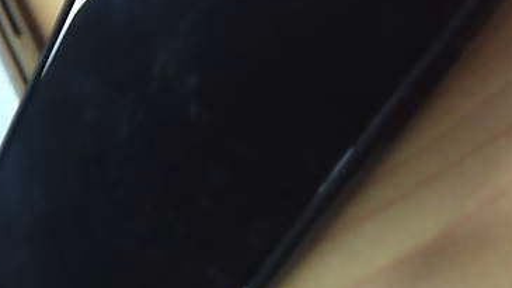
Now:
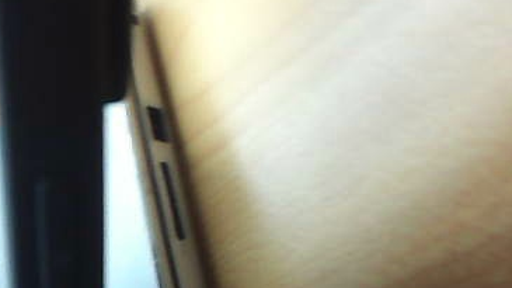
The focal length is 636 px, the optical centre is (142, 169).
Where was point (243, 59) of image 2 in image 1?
out of view
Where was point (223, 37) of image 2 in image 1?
out of view
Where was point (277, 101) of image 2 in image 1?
out of view
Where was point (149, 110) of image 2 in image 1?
out of view
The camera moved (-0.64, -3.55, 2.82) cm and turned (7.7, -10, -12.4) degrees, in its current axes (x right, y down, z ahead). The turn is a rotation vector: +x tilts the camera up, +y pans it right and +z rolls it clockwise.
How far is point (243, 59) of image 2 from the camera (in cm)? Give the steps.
Match in image 1: out of view, so can't triangulate
Depth by eye ≈ 17.2 cm
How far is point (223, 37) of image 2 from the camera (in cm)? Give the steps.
Match in image 1: out of view, so can't triangulate
Depth by eye ≈ 18.1 cm
